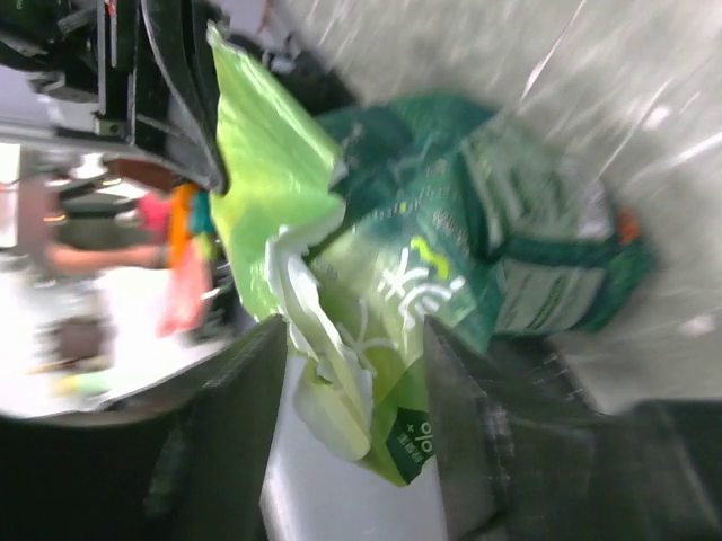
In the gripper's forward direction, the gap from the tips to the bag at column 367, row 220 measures 60 millimeters.
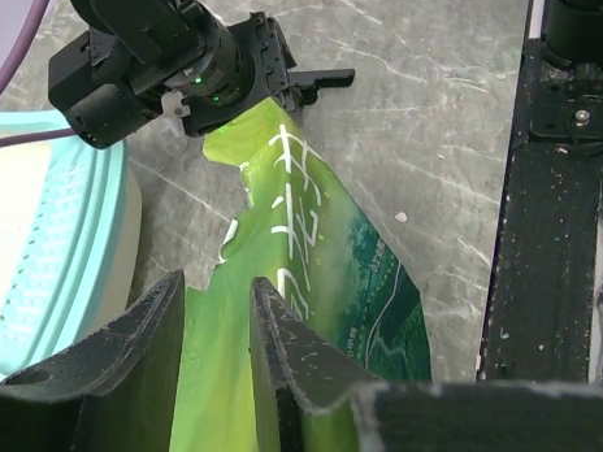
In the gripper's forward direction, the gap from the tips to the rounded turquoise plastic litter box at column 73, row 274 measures 134 millimeters.
